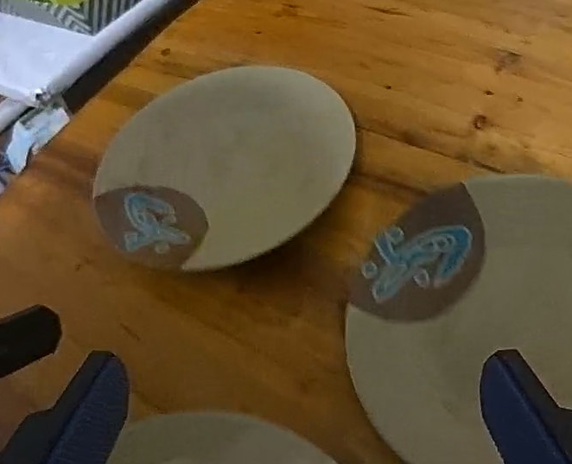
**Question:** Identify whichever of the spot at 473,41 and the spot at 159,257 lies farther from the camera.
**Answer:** the spot at 473,41

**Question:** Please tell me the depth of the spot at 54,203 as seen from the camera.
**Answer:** approx. 326 mm

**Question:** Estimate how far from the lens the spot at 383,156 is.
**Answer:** approx. 285 mm

